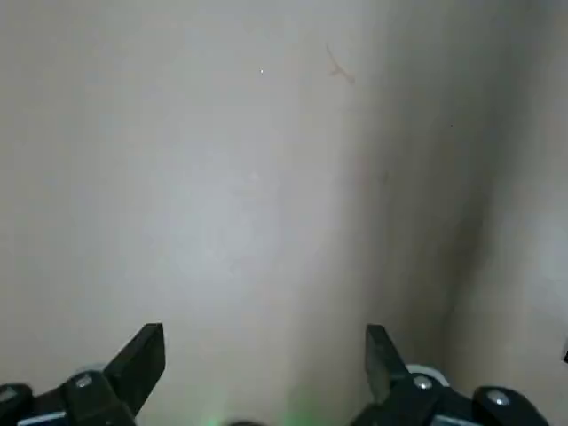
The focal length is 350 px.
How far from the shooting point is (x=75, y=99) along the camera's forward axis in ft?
1.941

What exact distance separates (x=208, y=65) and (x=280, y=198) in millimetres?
254

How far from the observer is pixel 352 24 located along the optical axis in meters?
0.552

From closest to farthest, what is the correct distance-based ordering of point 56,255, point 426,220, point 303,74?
point 303,74, point 426,220, point 56,255

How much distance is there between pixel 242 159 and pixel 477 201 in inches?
16.48

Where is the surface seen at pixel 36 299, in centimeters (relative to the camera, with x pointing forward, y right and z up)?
(67.1, -48.9, -16.1)

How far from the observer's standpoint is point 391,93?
57.1cm

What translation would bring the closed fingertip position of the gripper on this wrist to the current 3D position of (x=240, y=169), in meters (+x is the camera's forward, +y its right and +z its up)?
(0.450, -0.070, 0.135)

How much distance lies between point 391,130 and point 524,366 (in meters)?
0.523

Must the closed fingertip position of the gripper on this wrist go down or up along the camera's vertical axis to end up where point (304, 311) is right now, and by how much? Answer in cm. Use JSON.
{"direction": "down", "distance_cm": 12.6}

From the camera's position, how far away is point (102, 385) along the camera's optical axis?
0.314 ft

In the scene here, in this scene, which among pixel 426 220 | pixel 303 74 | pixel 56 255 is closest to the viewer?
pixel 303 74

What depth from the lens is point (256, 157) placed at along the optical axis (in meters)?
0.600

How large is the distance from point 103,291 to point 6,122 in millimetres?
347

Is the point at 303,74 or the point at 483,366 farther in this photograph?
the point at 483,366

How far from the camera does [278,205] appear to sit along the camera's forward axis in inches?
24.23

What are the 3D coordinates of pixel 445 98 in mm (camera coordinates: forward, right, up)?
(569, 267, 198)

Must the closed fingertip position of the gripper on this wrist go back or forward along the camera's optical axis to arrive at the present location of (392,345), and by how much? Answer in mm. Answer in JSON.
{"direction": "back", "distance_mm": 38}

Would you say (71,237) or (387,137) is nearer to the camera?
(387,137)

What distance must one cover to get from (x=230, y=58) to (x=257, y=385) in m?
0.616

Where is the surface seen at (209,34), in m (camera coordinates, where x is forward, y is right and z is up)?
(0.563, -0.126, 0.303)

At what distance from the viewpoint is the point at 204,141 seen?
598mm

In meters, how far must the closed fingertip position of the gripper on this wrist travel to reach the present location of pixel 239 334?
0.548

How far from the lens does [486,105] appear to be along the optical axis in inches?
22.39

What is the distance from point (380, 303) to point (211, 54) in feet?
1.742

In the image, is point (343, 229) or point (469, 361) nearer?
point (343, 229)

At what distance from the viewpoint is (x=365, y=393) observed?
683 millimetres
